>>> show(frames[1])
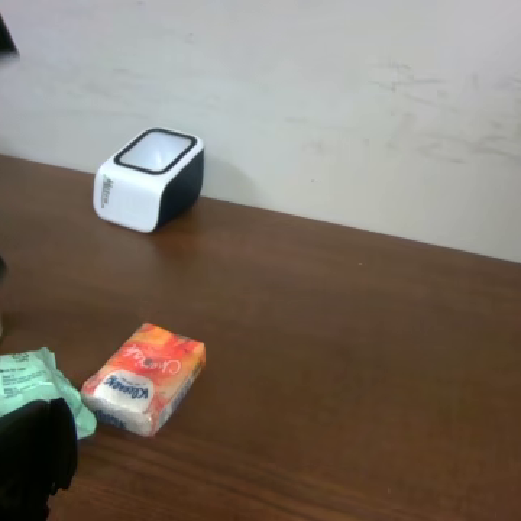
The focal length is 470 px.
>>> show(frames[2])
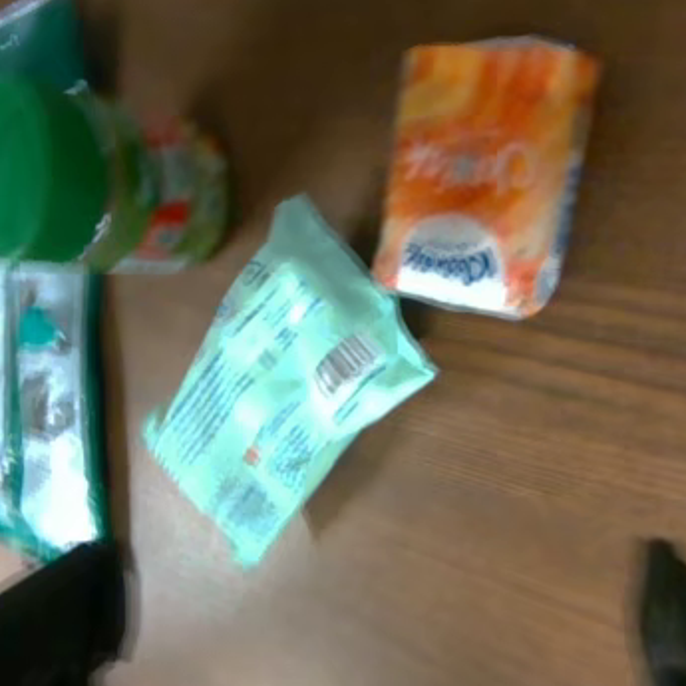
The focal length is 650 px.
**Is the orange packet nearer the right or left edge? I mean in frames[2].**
right

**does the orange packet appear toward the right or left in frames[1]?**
left

